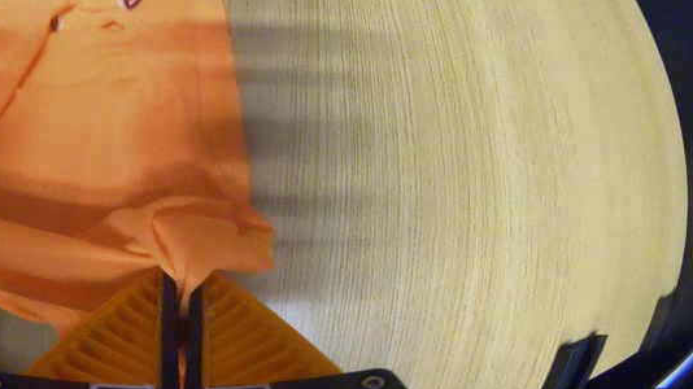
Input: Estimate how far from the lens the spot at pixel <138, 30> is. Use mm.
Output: Close to 238 mm.
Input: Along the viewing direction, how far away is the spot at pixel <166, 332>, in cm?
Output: Roughly 11.0 cm from the viewpoint.
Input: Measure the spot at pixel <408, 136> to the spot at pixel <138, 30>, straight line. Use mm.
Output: They're about 207 mm apart.
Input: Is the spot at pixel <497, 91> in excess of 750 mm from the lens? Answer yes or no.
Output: no
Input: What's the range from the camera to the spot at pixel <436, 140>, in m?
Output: About 0.294 m.
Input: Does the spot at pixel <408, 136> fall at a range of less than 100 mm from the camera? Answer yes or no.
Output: no
